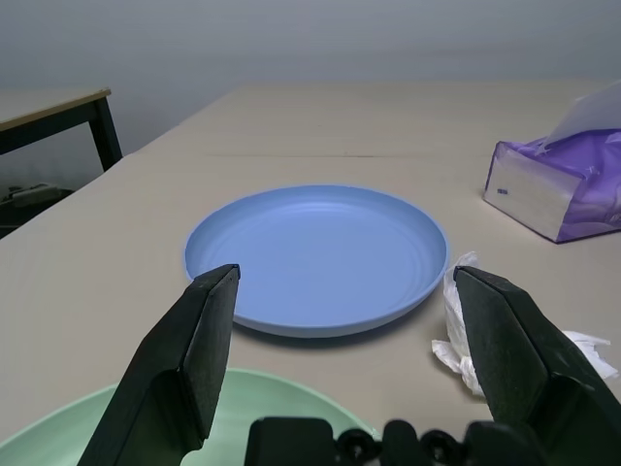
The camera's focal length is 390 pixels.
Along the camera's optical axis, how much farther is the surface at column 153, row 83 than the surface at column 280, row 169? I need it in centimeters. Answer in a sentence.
My estimate is 99.1 cm.
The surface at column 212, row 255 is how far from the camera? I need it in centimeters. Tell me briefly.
28.6 cm.
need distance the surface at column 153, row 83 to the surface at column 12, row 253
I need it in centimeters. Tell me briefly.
About 133.6 cm, straight-line.
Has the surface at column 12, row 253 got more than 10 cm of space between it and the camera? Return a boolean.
True
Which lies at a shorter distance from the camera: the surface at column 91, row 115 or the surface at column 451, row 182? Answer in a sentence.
Pretty sure it's the surface at column 451, row 182.
